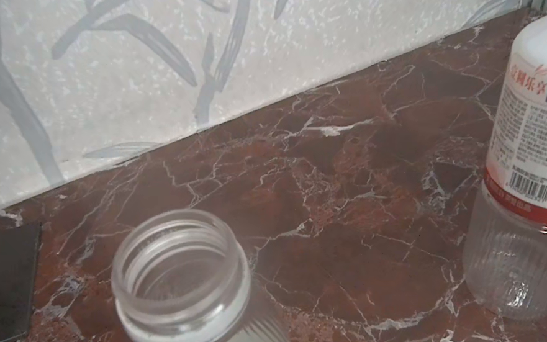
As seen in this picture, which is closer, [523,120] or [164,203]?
[523,120]

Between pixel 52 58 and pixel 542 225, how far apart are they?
48.5cm

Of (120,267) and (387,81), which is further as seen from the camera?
(387,81)

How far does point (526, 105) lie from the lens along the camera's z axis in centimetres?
22.7

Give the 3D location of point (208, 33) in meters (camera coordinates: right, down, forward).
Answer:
(-0.083, -0.161, 0.543)

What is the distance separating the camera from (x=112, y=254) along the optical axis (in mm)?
399

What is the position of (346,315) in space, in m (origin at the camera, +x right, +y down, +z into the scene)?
(0.057, 0.107, 0.322)

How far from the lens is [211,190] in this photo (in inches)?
18.02

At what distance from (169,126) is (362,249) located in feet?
1.056

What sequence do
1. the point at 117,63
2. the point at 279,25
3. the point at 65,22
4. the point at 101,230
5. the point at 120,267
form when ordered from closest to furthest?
the point at 120,267 → the point at 101,230 → the point at 65,22 → the point at 117,63 → the point at 279,25

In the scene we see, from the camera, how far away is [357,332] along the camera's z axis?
12.20 inches

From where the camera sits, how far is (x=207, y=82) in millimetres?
570

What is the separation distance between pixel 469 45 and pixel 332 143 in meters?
0.299

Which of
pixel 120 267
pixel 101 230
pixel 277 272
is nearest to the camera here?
pixel 120 267

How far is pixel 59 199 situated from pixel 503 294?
1.480 ft

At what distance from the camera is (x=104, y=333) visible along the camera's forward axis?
1.089 feet

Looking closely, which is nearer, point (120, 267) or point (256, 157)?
point (120, 267)

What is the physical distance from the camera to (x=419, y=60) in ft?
2.055

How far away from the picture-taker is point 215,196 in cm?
44.7

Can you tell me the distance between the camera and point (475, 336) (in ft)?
0.980

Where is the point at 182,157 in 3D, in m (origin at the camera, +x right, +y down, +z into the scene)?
(-0.112, -0.013, 0.510)

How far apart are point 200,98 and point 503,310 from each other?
424 mm

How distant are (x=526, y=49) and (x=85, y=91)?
0.452m
